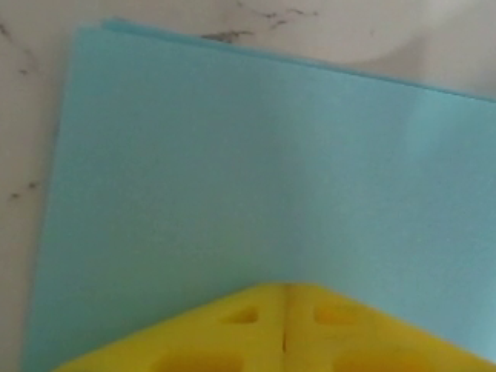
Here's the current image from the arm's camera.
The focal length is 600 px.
offset from gripper axis to the teal paper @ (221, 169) = 0.3 inches left / 1.1 inches up
viewer distance to the teal paper = 3.1 inches
